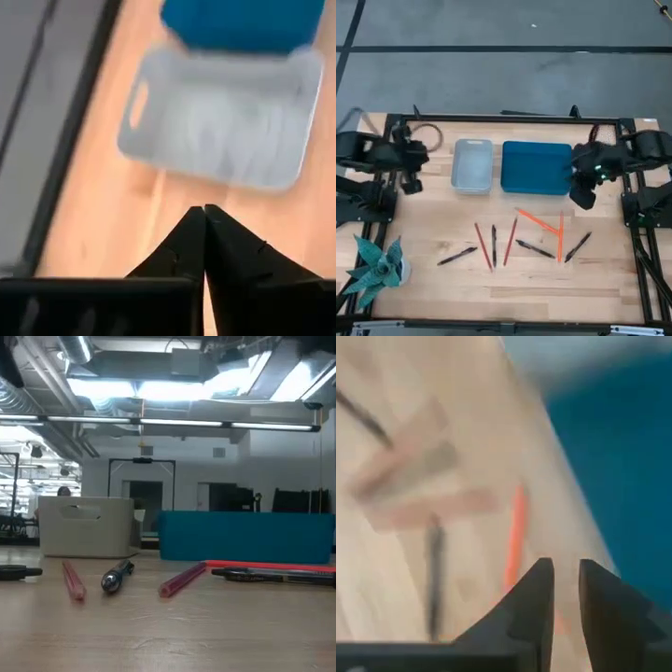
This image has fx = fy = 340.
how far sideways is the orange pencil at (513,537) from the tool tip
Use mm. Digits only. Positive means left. +36
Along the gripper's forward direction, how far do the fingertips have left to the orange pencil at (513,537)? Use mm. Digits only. 255
